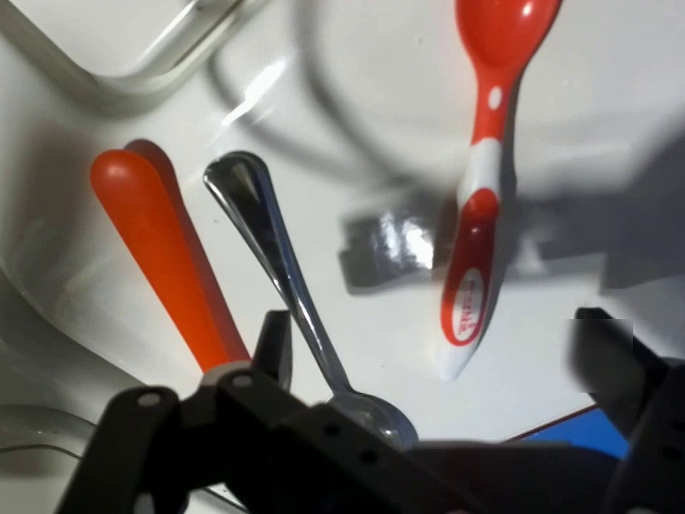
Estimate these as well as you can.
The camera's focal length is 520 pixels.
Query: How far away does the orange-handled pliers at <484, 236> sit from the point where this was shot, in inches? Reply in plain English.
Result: I can't tell, because I don't see any orange-handled pliers.
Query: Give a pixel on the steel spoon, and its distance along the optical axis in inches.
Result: <298, 300>, 8.0 in
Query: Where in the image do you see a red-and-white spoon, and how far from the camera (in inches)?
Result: <481, 171>, 6.5 in
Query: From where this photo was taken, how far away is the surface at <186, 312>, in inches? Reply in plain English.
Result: The estimated depth of the surface at <186, 312> from the camera is 7.8 in.
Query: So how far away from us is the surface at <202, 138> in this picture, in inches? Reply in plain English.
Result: Measured from the camera, the surface at <202, 138> is 6.6 in away.
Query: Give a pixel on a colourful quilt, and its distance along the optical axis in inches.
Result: I can't spot any colourful quilt.
